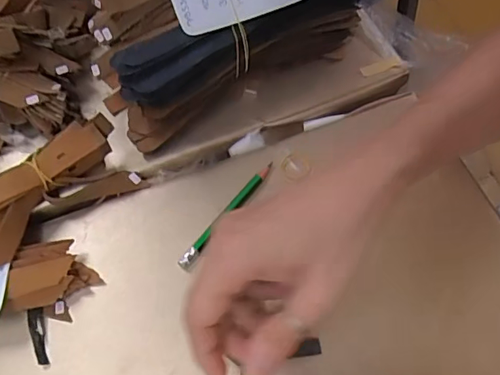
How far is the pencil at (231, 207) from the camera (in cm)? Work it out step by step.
Edge pixels: (271, 163), (181, 268)
Actual size parallel to the image plane ≈ 10.0 cm
Size in the image = sqrt((271 - 181)^2 + (268 - 163)^2) = 138 px
Focal length ≈ 490 px
Distance = focal length * actual size / size in the image = 490 * 10.0 / 138 = 35.5 cm
